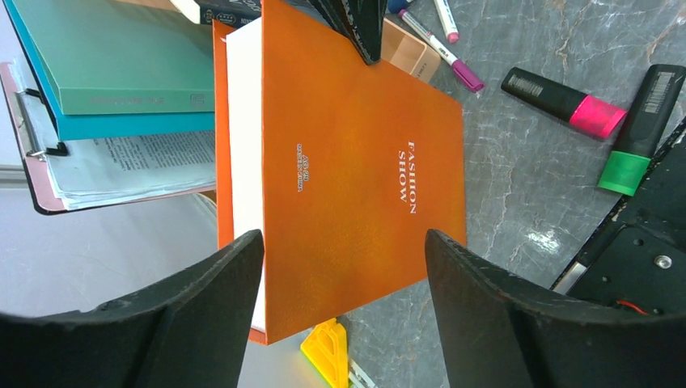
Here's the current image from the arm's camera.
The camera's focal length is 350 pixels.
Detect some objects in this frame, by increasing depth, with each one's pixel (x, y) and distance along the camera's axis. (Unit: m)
blue folder: [69, 128], 0.263 m
black highlighter: [634, 147], 0.281 m
clipboard: [44, 200], 0.291 m
green book: [98, 56], 0.296 m
brown cardboard box: [400, 48], 0.365 m
purple marker pen: [464, 73], 0.369 m
yellow plastic object: [326, 347], 0.491 m

